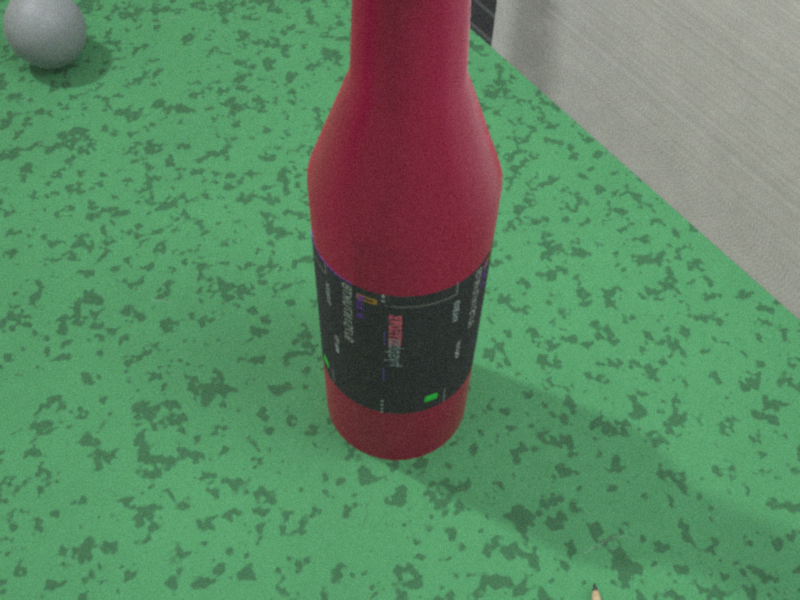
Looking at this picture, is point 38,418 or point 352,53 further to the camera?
point 38,418

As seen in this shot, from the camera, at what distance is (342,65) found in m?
0.51

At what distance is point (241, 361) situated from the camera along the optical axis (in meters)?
0.39

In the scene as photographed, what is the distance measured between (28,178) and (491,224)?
0.29 m

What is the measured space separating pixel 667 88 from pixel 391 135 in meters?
0.68

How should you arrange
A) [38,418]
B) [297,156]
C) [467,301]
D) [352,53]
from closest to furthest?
[352,53] < [467,301] < [38,418] < [297,156]

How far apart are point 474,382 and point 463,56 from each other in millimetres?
190

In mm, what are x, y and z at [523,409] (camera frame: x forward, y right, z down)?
(382, 53, 47)

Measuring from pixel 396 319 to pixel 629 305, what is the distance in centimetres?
17.1

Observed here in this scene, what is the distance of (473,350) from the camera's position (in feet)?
1.09

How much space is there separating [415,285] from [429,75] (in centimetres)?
7.0

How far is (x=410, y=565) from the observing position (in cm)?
34.2

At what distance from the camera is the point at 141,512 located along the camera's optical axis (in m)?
0.35

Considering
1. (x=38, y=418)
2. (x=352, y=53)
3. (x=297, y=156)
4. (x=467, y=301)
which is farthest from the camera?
(x=297, y=156)

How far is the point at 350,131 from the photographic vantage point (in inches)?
9.53

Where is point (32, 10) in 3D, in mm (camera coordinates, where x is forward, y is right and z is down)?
(470, -194, -153)

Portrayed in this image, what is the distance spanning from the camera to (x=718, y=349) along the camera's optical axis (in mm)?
403

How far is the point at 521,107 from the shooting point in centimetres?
49.3

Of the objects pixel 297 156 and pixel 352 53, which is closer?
pixel 352 53

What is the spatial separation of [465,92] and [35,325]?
0.832 feet

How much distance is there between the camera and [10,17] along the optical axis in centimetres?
47.3

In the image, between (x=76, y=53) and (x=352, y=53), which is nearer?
(x=352, y=53)

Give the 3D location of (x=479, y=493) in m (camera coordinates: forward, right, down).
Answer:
(0.359, 0.032, 0.078)
